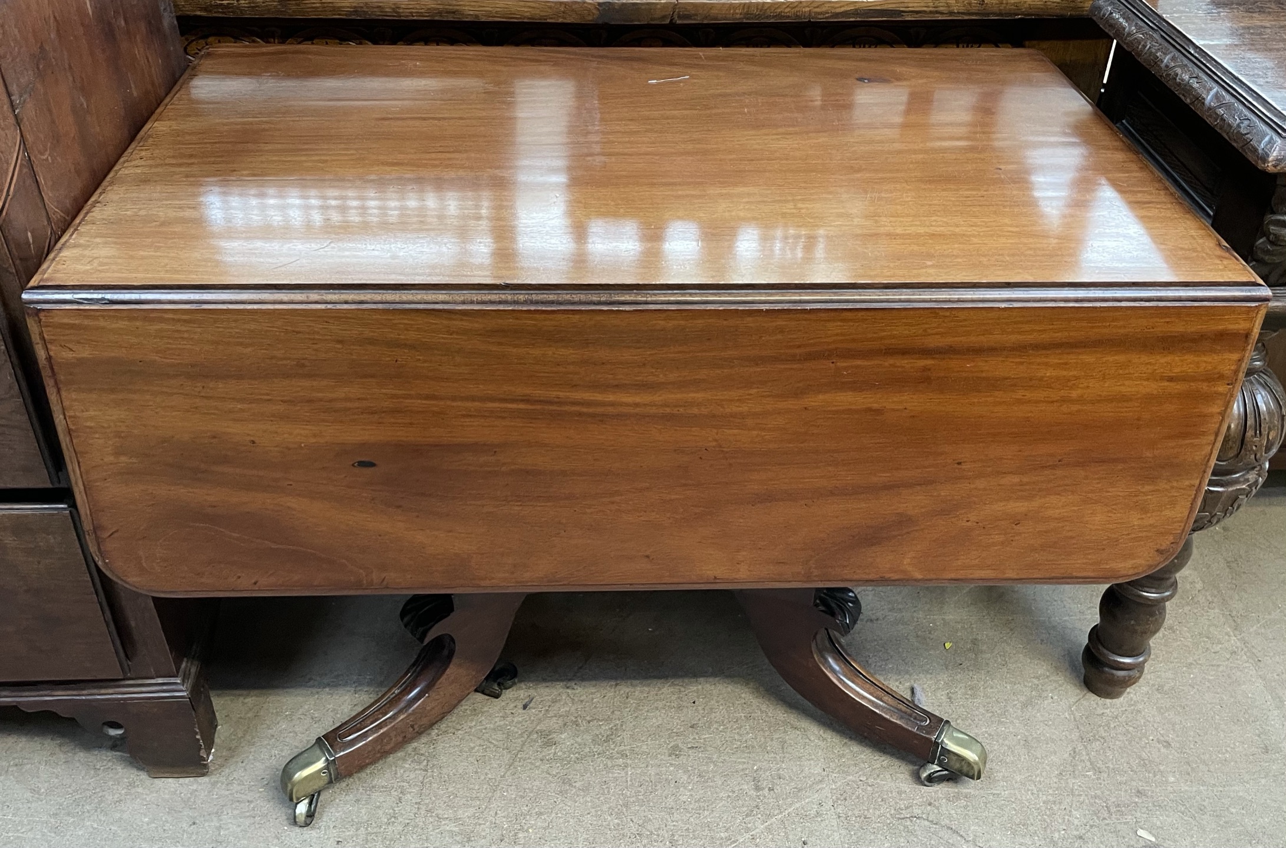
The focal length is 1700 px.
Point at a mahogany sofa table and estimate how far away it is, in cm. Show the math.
Location: (637, 352)
Edges: (33, 325), (1249, 352)
Size in the image = √((1249 - 33)² + (352 - 325)²) = 1216 px
Physical size ≈ 104.0 cm
Distance = focal length × physical size / size in the image = 1700 × 104.0 / 1216 = 145.4 cm
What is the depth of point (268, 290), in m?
1.365
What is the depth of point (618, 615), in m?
1.909
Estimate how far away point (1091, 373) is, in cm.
141.1
